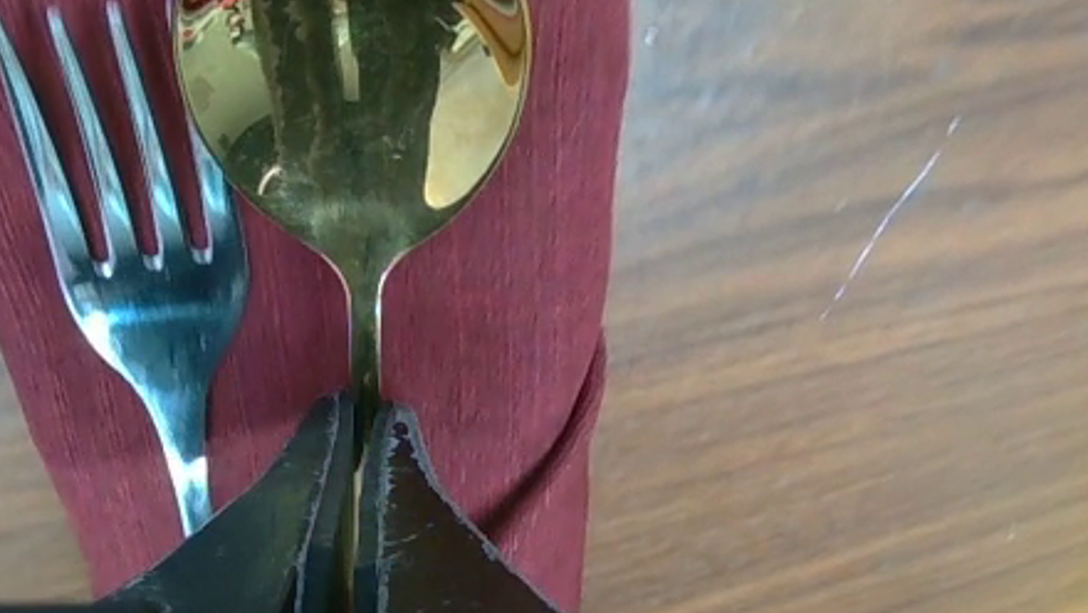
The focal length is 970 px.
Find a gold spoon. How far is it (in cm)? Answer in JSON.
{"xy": [352, 70], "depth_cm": 11.2}
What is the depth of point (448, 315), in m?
0.15
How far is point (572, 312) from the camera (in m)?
0.15
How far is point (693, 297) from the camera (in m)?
0.18
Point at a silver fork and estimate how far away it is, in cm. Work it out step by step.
Pixel: (142, 255)
Endpoints: (60, 283), (238, 232)
Apparent size = √((238 - 60)² + (283 - 232)²) = 185 px
True size ≈ 2.5 cm
Distance from the camera = focal length · true size / apparent size = 970 · 2.5 / 185 = 13.1 cm
